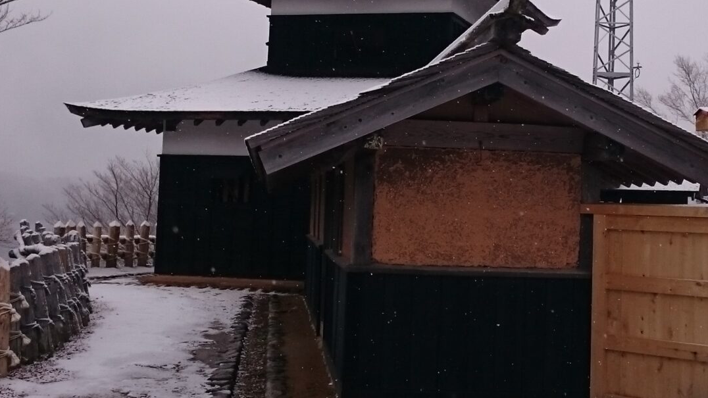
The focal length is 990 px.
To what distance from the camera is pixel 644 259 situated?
825 centimetres

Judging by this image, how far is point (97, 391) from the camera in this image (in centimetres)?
1004

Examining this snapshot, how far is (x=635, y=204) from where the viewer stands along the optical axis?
8.50m

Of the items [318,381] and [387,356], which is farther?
[318,381]

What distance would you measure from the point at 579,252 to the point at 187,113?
12028mm

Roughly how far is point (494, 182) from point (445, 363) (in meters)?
1.62

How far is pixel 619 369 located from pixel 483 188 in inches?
76.1

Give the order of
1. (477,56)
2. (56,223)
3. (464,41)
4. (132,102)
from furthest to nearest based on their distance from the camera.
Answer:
(56,223)
(132,102)
(464,41)
(477,56)

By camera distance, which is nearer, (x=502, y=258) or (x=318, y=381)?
(x=502, y=258)

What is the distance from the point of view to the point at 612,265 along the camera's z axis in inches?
333

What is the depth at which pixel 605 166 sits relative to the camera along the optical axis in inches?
359

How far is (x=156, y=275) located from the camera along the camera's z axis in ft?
68.3

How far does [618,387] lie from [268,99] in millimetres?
12201

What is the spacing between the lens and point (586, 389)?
28.3 feet

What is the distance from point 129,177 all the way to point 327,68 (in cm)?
3081

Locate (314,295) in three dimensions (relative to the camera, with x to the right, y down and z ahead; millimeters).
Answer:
(-525, 1326, 14058)

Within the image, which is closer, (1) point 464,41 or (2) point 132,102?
(1) point 464,41

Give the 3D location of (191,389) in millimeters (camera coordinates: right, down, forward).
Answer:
(-1612, 1891, 10260)

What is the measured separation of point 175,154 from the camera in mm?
20476

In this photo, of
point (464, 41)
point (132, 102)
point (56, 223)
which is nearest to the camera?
point (464, 41)

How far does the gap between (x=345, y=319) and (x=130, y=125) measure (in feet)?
41.2

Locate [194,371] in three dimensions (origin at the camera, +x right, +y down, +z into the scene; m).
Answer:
(-1.73, 1.88, 11.24)

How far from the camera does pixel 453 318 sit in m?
8.59
